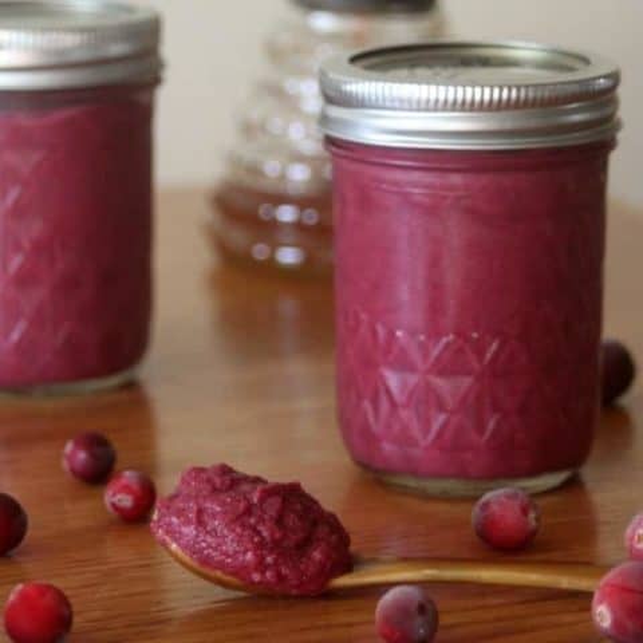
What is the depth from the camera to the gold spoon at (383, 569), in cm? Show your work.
Opposite edges: (180, 564), (596, 589)
Physical size across the view: about 8.7 cm
Size in the image = sqrt((596 - 180)^2 + (589 - 564)^2) = 417 px
Focal length: about 2870 px
Distance from the camera = focal length * physical size / size in the image = 2870 * 8.7 / 417 = 59.9 cm
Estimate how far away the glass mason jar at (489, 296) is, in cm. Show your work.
Opposite edges: (469, 42), (469, 496)
Physical size across the view: about 10.3 cm
Size in the image = 496 - 42 = 454 px
Distance from the camera = focal length * physical size / size in the image = 2870 * 10.3 / 454 = 65.1 cm
